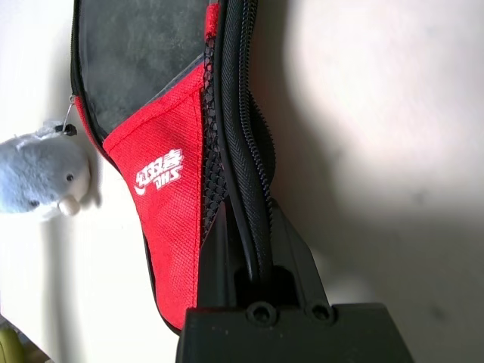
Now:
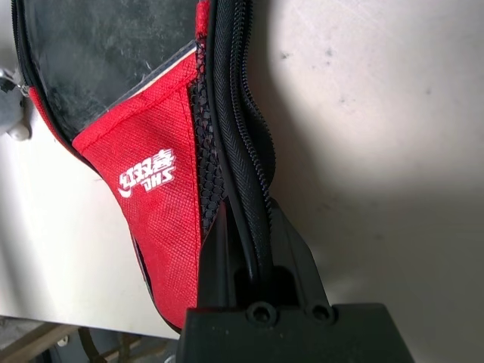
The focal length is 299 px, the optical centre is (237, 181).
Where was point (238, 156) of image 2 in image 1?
moved
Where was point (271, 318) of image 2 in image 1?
on the gripper
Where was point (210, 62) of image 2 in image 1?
moved
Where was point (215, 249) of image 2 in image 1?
on the gripper
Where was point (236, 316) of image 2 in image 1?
on the gripper
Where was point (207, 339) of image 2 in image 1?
on the gripper
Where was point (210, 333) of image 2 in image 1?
on the gripper
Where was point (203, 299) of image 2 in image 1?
on the gripper
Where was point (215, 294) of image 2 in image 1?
on the gripper
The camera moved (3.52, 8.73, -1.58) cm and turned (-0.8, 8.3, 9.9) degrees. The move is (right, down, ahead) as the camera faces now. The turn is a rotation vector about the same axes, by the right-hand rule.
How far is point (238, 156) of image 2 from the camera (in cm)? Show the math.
Match in image 1: it moved, so can't triangulate
Depth ≈ 10.7 cm
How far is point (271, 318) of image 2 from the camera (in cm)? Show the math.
Match in image 1: it moves with the camera, so can't triangulate
Depth ≈ 6.5 cm
